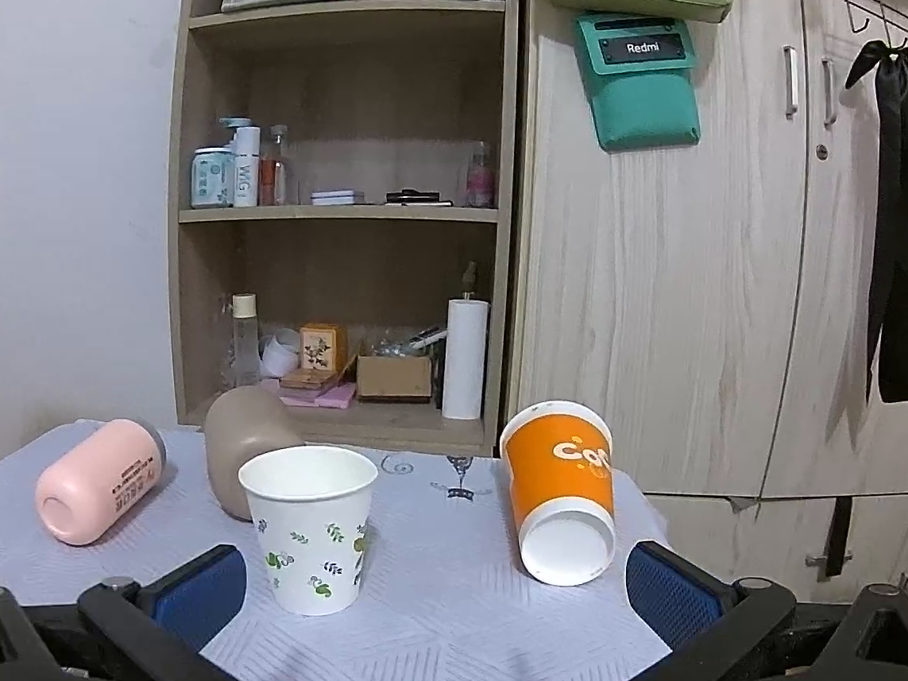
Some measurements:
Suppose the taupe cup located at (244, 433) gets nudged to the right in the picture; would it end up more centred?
yes
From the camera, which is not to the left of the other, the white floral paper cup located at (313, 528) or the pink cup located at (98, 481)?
the white floral paper cup
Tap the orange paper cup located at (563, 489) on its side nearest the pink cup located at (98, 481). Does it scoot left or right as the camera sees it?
right
